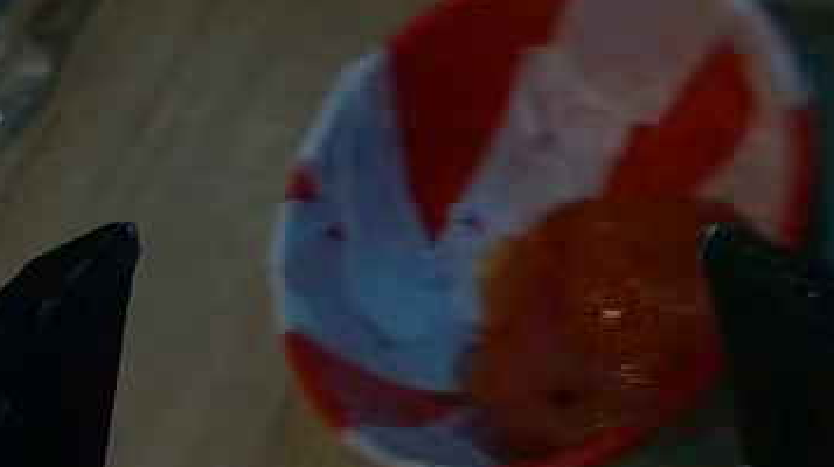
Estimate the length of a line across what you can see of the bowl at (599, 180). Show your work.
Physical size ≈ 11.7 cm
Endpoints: (302, 392), (788, 47)
Apparent size = √((788 - 302)² + (392 - 47)²) = 596 px
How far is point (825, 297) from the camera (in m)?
0.083
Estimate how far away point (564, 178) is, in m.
0.253
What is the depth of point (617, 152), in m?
0.245
